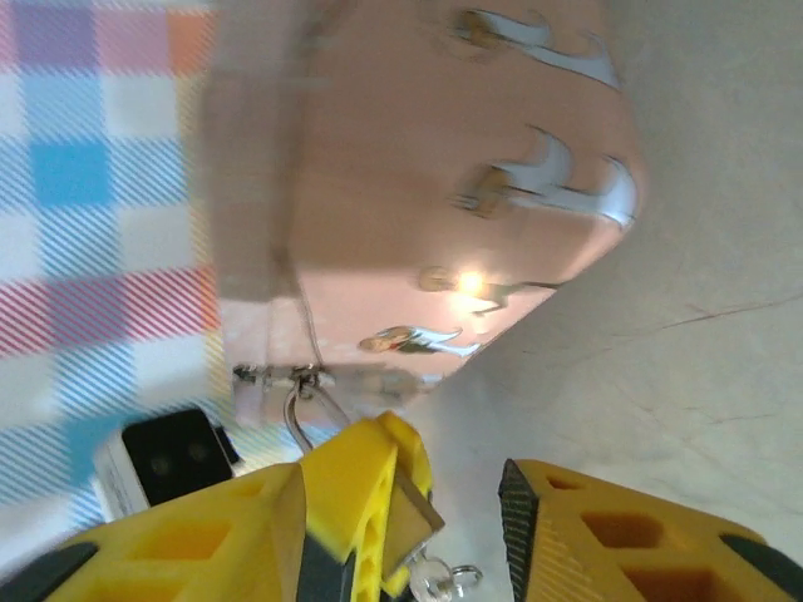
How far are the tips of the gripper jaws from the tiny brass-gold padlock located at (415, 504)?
roughly 70 mm

